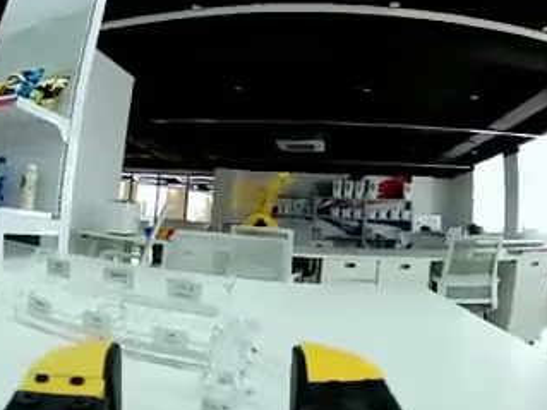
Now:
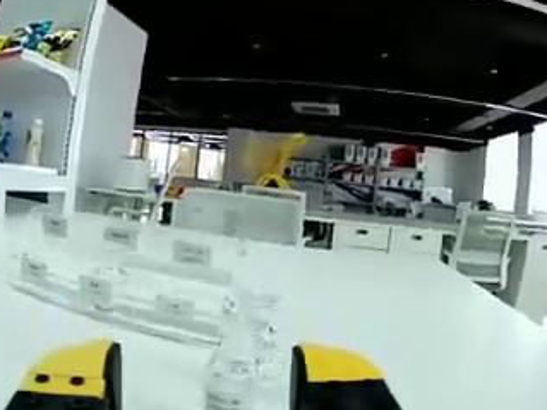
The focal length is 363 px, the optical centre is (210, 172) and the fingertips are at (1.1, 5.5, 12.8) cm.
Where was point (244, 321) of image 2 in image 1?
[231, 339]
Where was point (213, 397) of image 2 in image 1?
[207, 404]
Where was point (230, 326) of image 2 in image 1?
[218, 344]
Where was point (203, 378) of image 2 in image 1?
[198, 392]
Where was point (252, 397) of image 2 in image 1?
[240, 406]
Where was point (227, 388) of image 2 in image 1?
[218, 396]
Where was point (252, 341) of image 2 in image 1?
[238, 356]
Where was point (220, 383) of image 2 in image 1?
[212, 393]
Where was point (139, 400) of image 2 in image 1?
out of view
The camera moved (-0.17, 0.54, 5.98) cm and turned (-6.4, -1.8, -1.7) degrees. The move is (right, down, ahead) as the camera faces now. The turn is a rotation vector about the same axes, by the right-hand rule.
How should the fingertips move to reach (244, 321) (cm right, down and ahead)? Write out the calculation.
In image 1: (231, 339)
Lens distortion: too large to triangulate
Estimated depth: about 27.8 cm
Right of the camera: about 2.8 cm
Down from the camera: about 12.2 cm
From the fingertips = (right, down, depth) - fingertips = (2.8, 12.2, 27.8) - (1.1, 5.5, 12.8) = (1.7, 6.7, 15.0) cm
If I closed now, would that point be between the fingertips? no
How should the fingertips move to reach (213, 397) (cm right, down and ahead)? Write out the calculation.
In image 1: (207, 404)
Lens distortion: too large to triangulate
Estimated depth: about 24.3 cm
Right of the camera: about 0.3 cm
Down from the camera: about 17.5 cm
From the fingertips = (right, down, depth) - fingertips = (0.3, 17.5, 24.3) - (1.1, 5.5, 12.8) = (-0.8, 12.0, 11.5) cm
If I closed now, would that point be between the fingertips? no
